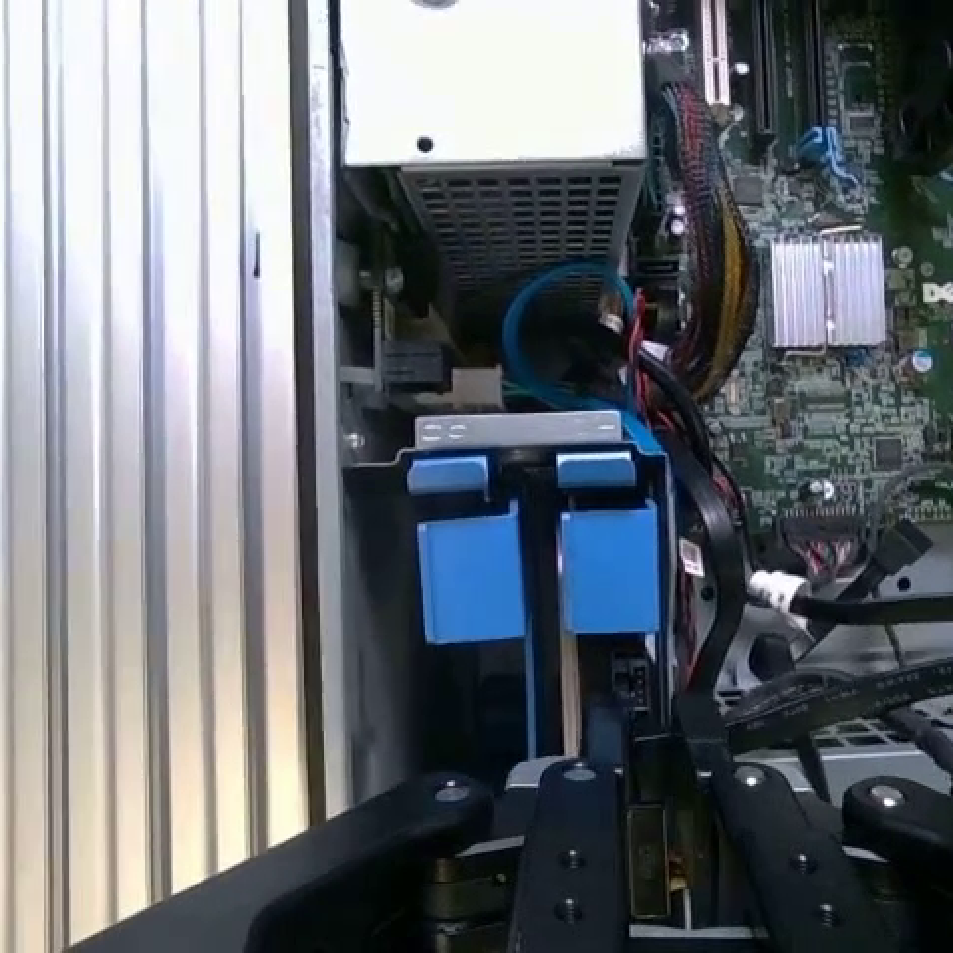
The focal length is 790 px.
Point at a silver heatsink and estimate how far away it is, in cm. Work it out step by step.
Position in the image: (826, 302)
Opposite edges: (771, 291), (884, 291)
Size in pixels = 884 - 771 = 113 px
Physical size ≈ 4.3 cm
Depth = focal length × physical size / size in pixels = 790 × 4.3 / 113 = 30.1 cm
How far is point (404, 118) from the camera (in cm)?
15.9
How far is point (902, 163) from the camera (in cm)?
30.9
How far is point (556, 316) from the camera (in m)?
0.245
